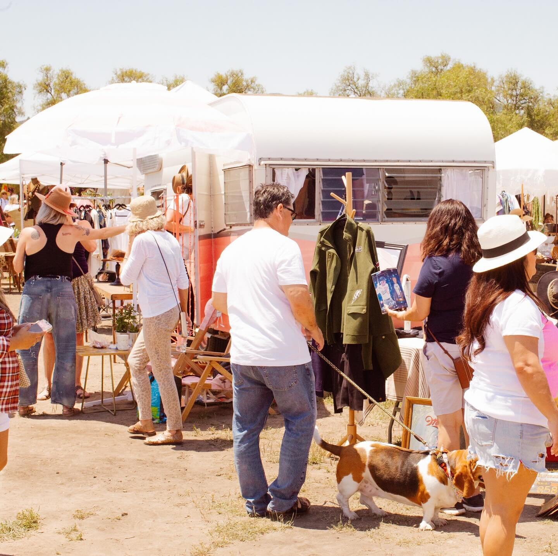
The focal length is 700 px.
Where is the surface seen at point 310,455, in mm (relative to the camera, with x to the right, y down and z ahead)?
(239, 1330, 5250)

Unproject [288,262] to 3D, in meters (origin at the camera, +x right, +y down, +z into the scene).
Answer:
(0.05, -0.08, 3.76)

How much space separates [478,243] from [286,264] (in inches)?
47.0

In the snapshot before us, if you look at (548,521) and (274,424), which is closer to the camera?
(548,521)

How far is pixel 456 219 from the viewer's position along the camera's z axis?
407cm

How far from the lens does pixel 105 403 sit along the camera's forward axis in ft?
22.8

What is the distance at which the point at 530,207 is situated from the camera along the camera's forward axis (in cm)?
1772

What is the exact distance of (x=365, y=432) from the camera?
5.79 m

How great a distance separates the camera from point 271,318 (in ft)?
12.4

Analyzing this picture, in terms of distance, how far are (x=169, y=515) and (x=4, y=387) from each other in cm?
149

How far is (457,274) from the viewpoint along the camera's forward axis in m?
4.00

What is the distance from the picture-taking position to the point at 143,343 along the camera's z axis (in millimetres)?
5633

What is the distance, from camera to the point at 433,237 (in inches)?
162

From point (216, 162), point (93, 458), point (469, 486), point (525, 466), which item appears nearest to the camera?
point (525, 466)

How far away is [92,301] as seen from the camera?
698 cm

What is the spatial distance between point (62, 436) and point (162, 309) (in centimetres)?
147

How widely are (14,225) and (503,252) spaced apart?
1793 centimetres

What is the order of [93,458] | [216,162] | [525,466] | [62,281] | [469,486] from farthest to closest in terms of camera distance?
1. [216,162]
2. [62,281]
3. [93,458]
4. [469,486]
5. [525,466]

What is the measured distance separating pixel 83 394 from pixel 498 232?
193 inches

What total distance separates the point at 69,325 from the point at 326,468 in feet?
8.99

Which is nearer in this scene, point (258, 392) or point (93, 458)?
point (258, 392)

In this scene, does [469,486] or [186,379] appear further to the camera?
[186,379]

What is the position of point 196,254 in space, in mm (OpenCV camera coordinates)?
(-919, -265, 7805)
